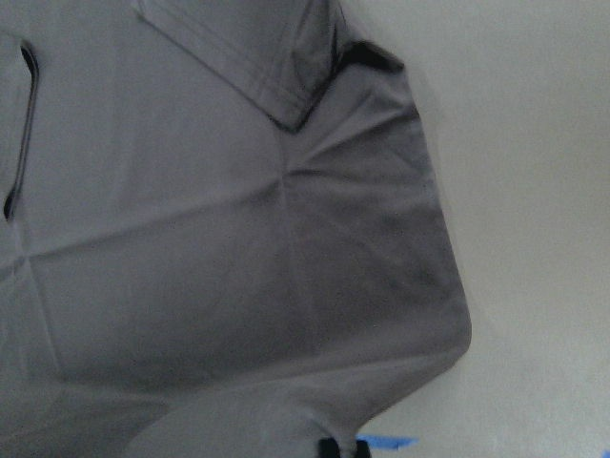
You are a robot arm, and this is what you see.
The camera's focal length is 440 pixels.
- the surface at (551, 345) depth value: 11.3 inches
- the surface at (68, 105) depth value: 15.6 inches
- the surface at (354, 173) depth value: 12.4 inches
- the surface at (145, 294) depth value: 14.9 inches
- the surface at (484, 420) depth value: 12.1 inches
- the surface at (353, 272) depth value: 12.8 inches
